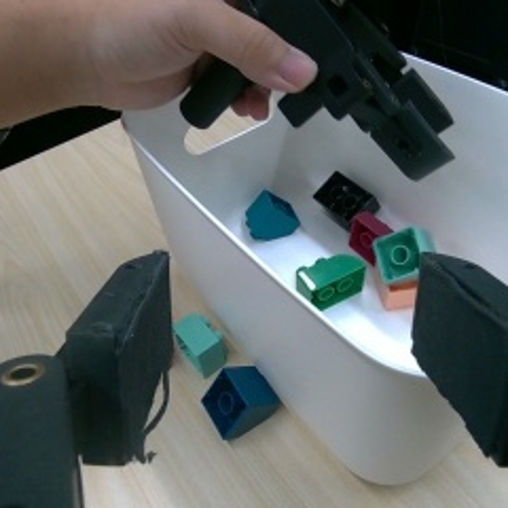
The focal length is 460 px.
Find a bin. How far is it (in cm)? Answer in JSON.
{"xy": [312, 360], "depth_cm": 20.2}
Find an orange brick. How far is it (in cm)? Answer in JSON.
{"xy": [392, 295], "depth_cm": 32.3}
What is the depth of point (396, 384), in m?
0.161
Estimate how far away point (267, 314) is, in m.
0.218
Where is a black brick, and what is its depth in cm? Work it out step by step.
Location: (346, 195)
Edge pixels: (332, 215), (361, 187)
Span in pixels = √((361 - 332)² + (215 - 187)²) = 40 px
Physical span ≈ 3.4 cm
Distance = focal length · physical span / span in pixels = 460 · 3.4 / 40 = 39.1 cm
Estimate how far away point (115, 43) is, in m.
0.218
